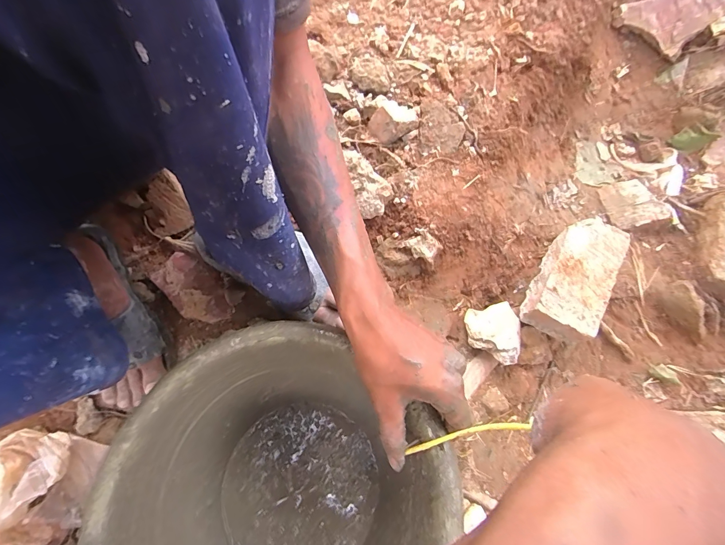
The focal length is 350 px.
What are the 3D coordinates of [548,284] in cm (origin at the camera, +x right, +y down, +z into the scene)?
(23.9, 1.5, 45.6)

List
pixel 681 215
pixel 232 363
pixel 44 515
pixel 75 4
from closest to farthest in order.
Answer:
pixel 75 4 < pixel 232 363 < pixel 44 515 < pixel 681 215

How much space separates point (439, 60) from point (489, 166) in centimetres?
17.7

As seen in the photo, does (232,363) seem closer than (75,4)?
No

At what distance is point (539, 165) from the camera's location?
1.954ft

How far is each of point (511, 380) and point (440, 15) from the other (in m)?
0.57

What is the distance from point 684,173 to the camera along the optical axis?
1.875 ft

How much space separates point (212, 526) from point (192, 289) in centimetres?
29.7

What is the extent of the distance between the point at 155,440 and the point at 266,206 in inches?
9.33

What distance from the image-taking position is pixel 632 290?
0.51 m

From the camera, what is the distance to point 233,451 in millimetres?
440

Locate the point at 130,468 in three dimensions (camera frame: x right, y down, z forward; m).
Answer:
(-0.191, 0.161, 0.291)

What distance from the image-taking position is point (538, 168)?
1.952ft

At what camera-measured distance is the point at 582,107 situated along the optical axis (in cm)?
63.0

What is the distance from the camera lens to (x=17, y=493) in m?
0.41

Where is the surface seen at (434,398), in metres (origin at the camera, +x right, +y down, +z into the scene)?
(0.057, 0.101, 0.283)

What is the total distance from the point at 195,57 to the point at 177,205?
39.6 cm

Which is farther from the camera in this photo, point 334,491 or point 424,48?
point 424,48

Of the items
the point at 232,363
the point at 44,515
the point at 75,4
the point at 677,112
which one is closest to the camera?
the point at 75,4

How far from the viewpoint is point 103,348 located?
14.23 inches

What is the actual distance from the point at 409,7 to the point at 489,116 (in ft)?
0.73

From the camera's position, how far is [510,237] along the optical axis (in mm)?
538

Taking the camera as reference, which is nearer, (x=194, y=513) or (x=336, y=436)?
(x=194, y=513)
